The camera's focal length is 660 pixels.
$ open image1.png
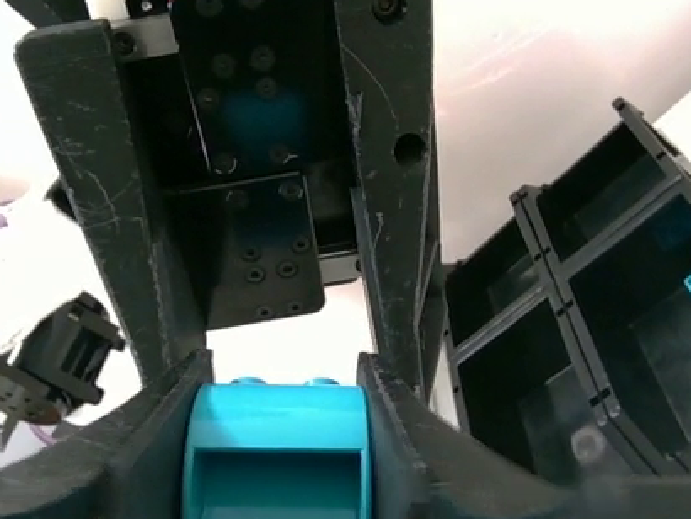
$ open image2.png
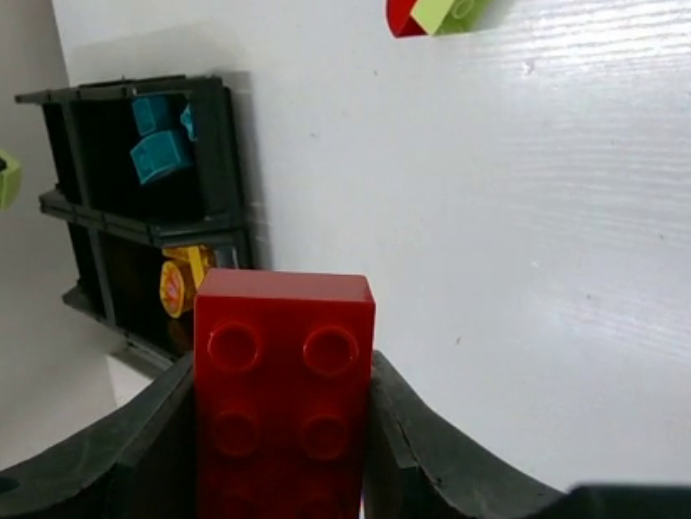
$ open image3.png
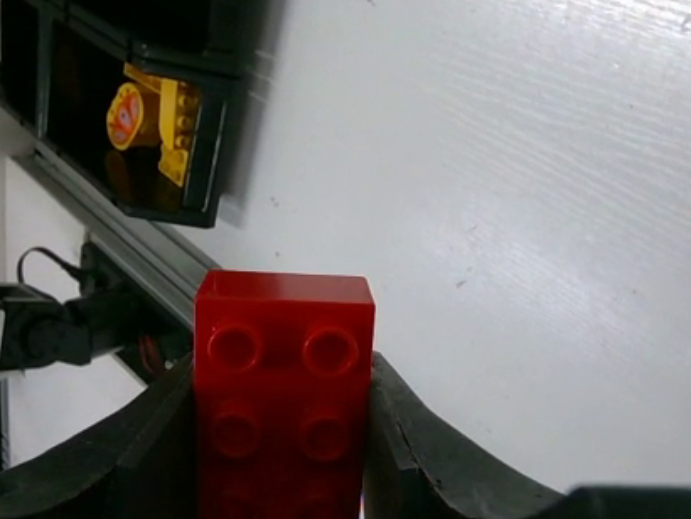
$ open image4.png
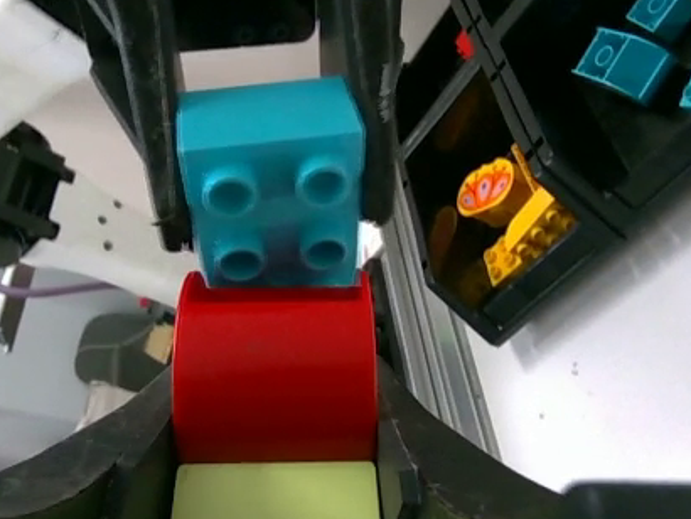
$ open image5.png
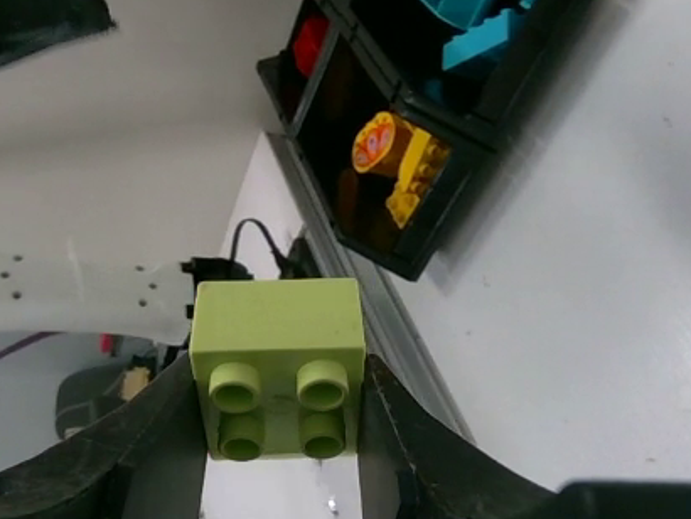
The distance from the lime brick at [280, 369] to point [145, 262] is 87.4 cm.
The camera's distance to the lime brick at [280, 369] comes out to 12.0 cm.
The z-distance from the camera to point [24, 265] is 51.7 cm.
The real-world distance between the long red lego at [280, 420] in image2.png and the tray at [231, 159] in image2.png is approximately 43.8 cm.
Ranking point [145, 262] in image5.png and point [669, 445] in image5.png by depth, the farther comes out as point [145, 262] in image5.png.
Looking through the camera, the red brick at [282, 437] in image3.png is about 11.8 cm away.
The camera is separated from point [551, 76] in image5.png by 43.4 cm.
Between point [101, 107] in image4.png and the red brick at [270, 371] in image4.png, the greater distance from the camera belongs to point [101, 107] in image4.png.
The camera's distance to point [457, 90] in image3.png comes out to 37.8 cm.
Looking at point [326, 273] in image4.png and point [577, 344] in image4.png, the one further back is point [577, 344] in image4.png.
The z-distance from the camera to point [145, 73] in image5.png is 75.4 cm.
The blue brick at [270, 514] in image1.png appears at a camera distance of 11.0 cm.
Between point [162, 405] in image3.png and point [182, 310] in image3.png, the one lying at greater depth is point [182, 310] in image3.png.
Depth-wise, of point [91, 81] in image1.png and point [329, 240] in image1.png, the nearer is point [91, 81] in image1.png.
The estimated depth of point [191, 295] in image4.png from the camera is 11.5 cm.
